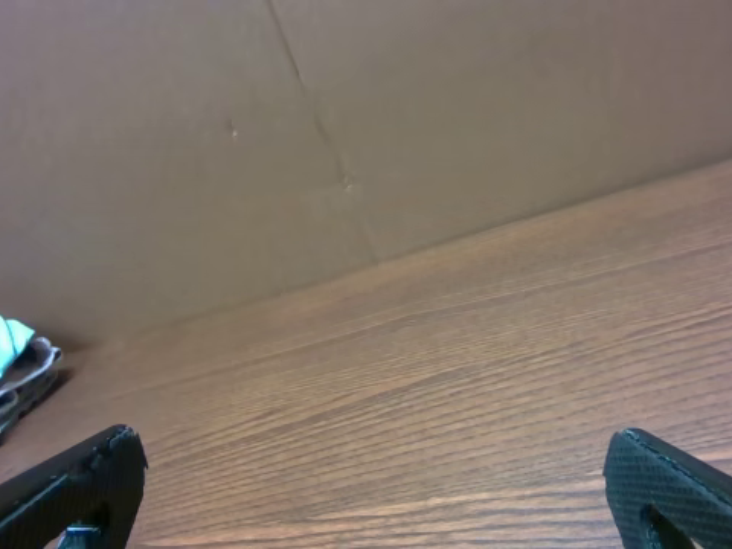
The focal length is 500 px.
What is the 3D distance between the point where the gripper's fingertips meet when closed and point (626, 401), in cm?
27.9

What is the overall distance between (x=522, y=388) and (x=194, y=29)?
0.485 m

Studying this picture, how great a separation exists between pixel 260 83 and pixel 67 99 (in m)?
0.234

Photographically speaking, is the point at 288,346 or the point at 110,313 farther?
the point at 110,313

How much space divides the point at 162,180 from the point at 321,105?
0.227 meters

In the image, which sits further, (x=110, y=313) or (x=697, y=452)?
(x=110, y=313)

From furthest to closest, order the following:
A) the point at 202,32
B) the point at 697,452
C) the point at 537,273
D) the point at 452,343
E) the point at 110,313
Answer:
1. the point at 110,313
2. the point at 202,32
3. the point at 537,273
4. the point at 452,343
5. the point at 697,452

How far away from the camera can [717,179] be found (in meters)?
0.513

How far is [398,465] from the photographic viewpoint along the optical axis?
341 millimetres

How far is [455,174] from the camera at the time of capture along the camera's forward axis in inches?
23.02

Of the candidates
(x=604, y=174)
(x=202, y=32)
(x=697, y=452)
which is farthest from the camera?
(x=604, y=174)

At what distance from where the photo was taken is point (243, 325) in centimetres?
64.2

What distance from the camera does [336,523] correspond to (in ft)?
1.046

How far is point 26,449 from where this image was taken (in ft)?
1.881

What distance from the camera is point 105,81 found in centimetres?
56.5

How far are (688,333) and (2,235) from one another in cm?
81.7

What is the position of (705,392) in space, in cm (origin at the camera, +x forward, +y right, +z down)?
(29.7, 20.8, 7.2)

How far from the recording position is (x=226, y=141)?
1.931ft

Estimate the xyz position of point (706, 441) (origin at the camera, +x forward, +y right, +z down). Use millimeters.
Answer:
(270, 190, 93)

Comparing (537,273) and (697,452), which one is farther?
(537,273)

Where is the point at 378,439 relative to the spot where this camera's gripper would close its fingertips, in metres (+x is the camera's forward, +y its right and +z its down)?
(0.276, 0.009, 0.090)

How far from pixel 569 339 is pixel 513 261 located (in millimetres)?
154

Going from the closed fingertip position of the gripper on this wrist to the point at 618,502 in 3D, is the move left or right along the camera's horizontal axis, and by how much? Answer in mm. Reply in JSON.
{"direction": "right", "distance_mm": 46}

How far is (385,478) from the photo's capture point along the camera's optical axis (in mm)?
336

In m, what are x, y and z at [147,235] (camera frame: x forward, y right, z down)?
(0.668, -0.294, -0.052)

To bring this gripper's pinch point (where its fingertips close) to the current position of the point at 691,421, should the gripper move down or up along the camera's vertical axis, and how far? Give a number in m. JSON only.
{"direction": "down", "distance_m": 0.051}

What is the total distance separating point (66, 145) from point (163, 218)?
5.56 inches
